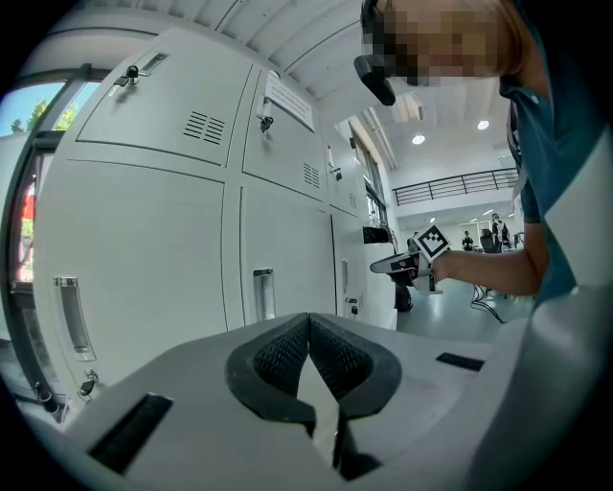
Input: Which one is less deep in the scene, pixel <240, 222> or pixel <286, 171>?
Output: Pixel <240, 222>
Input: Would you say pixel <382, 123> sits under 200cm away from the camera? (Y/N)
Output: N
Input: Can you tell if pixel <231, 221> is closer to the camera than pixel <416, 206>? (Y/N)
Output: Y
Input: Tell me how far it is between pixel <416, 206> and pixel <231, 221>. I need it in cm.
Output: About 729.0cm
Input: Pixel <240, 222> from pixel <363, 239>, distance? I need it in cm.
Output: About 60.1cm
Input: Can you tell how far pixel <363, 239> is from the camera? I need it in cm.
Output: About 68.9cm
